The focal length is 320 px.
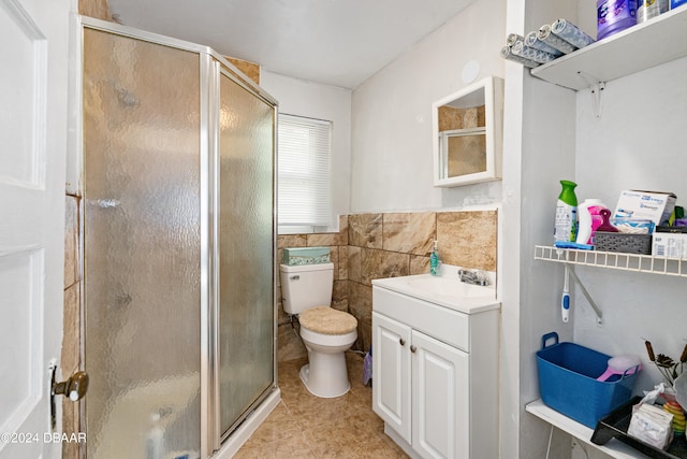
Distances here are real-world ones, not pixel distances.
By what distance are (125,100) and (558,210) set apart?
172cm

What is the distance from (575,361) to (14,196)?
5.79 ft

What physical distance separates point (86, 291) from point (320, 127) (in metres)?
2.13

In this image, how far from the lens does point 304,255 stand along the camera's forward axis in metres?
2.51

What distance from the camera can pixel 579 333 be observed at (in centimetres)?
134

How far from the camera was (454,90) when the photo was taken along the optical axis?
1.82 meters

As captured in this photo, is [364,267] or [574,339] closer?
[574,339]

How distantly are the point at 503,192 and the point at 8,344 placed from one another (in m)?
1.47

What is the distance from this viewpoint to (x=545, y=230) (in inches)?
50.8

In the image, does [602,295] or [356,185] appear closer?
[602,295]

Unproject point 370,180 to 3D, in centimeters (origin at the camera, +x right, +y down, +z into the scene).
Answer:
(23, -41, 262)

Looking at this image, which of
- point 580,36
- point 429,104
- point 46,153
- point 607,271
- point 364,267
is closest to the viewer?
point 46,153

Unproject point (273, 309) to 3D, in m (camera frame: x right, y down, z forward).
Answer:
(-0.46, 0.52, 2.08)

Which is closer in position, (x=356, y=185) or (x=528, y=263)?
(x=528, y=263)

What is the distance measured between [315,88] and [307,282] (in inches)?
65.0

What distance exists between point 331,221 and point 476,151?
4.91 feet

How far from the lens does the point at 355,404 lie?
81.7 inches

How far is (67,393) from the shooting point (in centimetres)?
62

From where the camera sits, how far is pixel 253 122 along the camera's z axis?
6.00 feet

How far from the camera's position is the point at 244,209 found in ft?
5.75

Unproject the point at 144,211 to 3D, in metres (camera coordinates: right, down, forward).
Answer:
(-0.82, -0.08, 1.30)

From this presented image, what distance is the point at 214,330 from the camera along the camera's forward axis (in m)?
1.50

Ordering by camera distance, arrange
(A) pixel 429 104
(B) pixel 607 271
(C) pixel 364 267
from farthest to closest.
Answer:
(C) pixel 364 267 → (A) pixel 429 104 → (B) pixel 607 271
